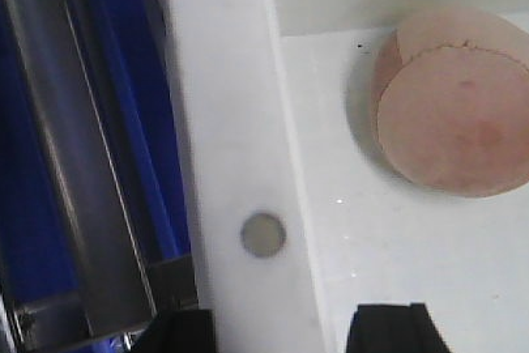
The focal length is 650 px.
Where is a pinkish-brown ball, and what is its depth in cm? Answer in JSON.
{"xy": [469, 92], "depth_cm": 28.0}
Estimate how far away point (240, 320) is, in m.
0.087
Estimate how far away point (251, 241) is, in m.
0.088
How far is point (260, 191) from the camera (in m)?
0.090
